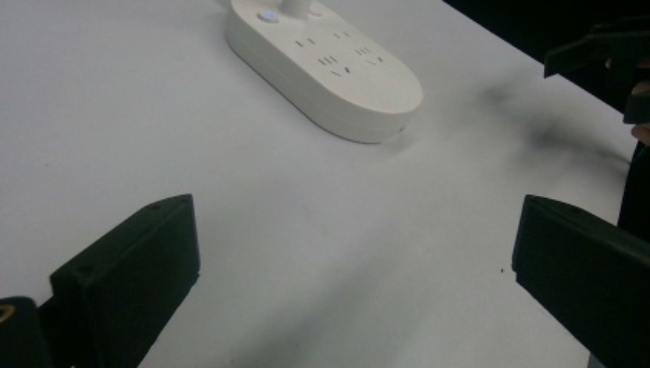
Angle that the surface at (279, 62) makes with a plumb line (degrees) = 7°
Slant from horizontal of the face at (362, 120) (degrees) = 87°
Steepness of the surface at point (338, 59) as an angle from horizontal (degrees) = 1°
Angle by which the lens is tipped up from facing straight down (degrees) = 43°
